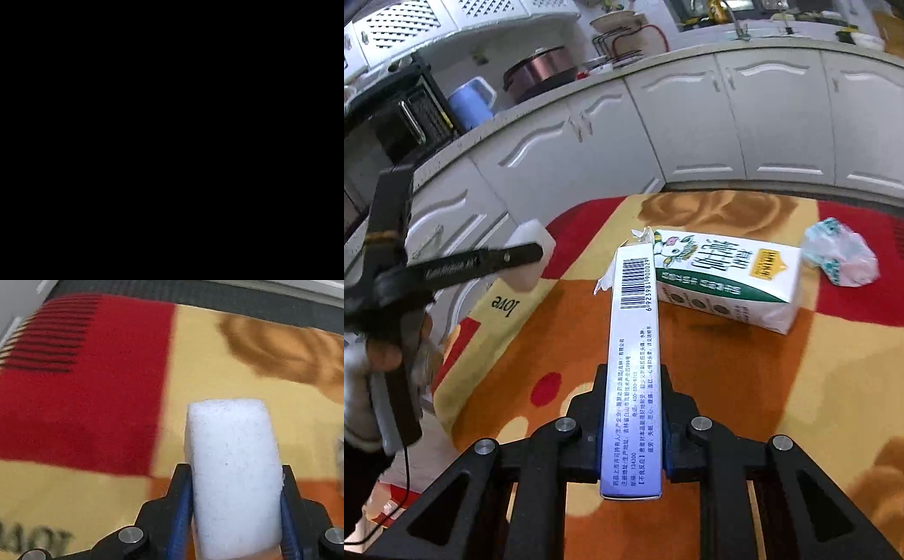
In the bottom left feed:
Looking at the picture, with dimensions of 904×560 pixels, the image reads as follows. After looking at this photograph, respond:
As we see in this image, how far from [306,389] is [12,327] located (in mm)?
823

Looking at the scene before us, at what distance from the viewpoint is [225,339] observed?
10.38 inches

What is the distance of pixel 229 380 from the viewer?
0.237 metres

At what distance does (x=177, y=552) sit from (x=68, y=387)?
167 millimetres

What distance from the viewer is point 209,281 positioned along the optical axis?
1248mm

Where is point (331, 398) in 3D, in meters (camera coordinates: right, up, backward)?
(0.126, 0.016, -0.235)

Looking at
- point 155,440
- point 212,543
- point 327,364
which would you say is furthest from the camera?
point 327,364

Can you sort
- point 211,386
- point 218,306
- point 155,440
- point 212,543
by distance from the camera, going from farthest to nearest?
1. point 218,306
2. point 211,386
3. point 155,440
4. point 212,543

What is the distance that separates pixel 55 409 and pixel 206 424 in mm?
134

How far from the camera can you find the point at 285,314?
117.8 cm

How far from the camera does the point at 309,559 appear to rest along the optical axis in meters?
0.068

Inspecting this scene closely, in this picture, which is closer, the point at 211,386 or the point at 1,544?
the point at 1,544

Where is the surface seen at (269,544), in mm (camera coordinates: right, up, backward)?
(30, -41, -97)

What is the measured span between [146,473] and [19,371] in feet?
0.411

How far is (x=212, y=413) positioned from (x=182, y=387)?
119 millimetres

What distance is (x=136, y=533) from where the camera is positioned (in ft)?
0.267

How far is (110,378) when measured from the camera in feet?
0.749

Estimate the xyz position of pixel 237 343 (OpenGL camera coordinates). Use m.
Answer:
(0.054, 0.064, -0.263)

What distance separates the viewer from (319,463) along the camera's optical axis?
19.9 cm

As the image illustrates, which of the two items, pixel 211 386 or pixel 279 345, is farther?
pixel 279 345

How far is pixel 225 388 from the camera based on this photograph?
23.2 cm

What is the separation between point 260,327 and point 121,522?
0.206 m
